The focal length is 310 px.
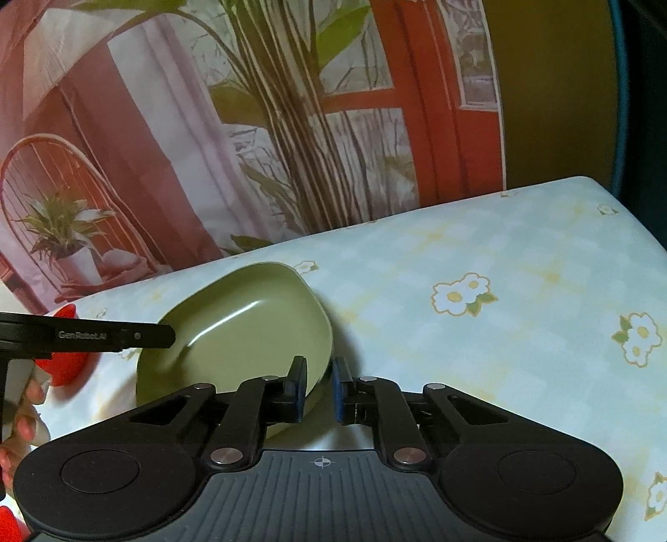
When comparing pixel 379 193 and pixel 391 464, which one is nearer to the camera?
pixel 391 464

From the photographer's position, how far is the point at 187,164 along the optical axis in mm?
346

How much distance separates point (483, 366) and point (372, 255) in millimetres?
140

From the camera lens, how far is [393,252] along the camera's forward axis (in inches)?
10.43

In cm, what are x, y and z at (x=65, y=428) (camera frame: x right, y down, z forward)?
(-26.8, 14.2, 22.8)

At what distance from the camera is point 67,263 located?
1.640 ft

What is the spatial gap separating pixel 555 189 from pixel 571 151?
0.08 metres

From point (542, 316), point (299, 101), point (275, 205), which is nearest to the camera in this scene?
point (542, 316)

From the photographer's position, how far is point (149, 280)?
0.40 meters

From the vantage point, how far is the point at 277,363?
0.19 meters

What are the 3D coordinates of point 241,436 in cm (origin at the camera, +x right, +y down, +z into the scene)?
(-1.8, 3.2, 6.3)

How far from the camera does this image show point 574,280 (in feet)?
0.58

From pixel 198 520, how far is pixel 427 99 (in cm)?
34.2

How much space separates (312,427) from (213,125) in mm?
321

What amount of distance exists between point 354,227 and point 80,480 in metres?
0.31

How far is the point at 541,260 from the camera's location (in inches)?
7.89

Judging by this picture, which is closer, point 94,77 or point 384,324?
point 384,324

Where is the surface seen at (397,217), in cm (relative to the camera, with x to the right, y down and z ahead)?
(7.8, -7.7, 30.9)

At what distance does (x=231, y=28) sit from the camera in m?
0.22

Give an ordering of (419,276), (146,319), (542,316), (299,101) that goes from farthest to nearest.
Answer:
(146,319) > (299,101) > (419,276) > (542,316)

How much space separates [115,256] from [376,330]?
48.3 cm

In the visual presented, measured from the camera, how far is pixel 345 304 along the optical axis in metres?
0.24
